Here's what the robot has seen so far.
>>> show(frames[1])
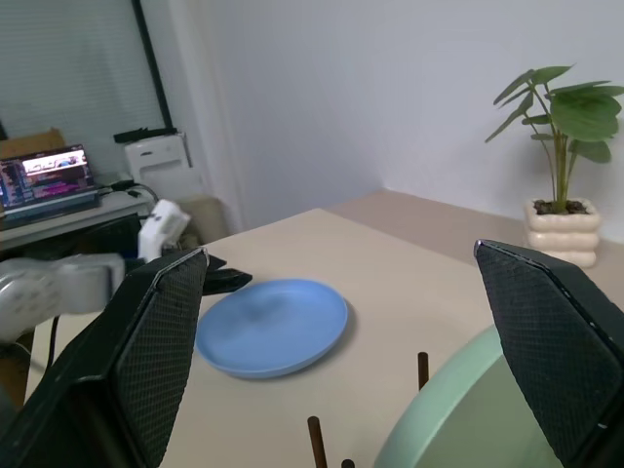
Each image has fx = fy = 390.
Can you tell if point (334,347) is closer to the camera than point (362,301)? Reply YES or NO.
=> YES
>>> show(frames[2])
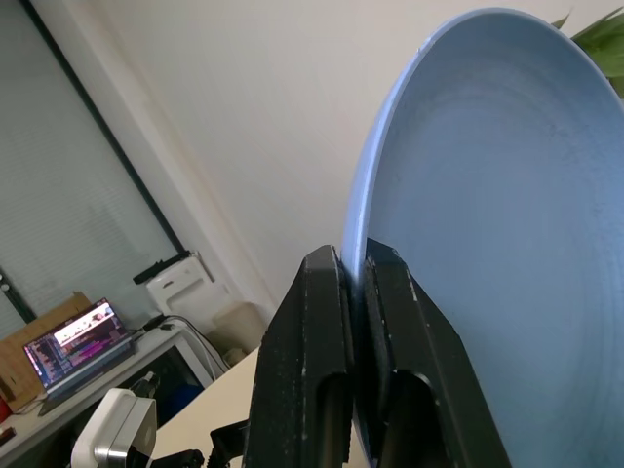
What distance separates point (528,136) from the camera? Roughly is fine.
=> 161 millimeters
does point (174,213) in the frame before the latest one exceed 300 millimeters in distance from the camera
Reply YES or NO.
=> YES
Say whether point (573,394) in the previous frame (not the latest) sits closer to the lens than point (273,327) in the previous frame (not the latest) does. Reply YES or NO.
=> YES
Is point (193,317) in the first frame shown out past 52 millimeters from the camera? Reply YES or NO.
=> YES
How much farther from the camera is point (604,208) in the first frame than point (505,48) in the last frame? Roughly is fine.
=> 452 millimeters
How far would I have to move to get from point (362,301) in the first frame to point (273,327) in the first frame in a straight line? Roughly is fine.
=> 127 millimeters
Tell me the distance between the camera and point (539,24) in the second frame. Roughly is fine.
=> 133 millimeters
